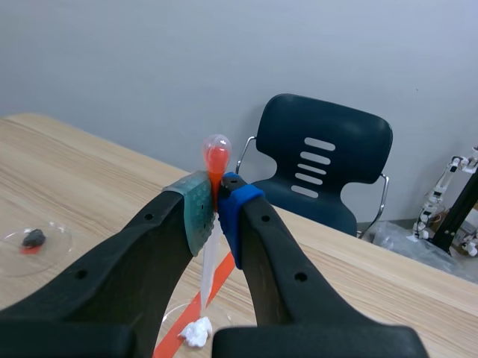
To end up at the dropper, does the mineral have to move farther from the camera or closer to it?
closer
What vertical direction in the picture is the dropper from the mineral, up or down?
up
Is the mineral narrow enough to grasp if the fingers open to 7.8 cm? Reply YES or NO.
YES
